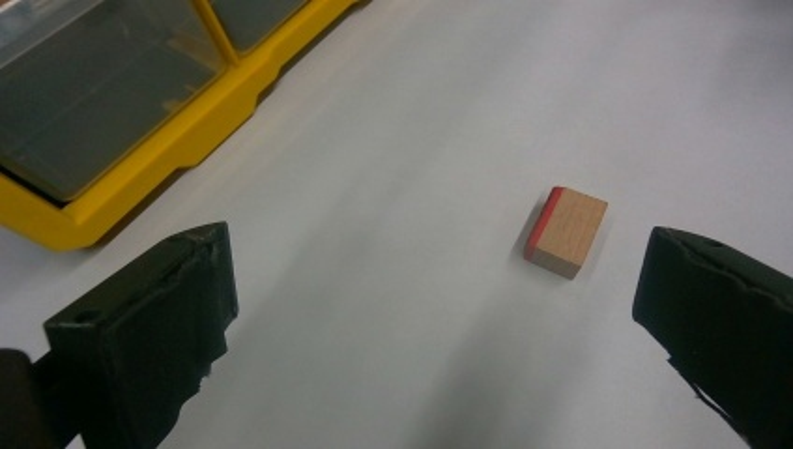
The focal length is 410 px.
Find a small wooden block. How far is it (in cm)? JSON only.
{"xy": [573, 210], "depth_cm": 18.0}
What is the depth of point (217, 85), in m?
0.23
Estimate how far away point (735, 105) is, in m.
0.22
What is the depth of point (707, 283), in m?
0.07
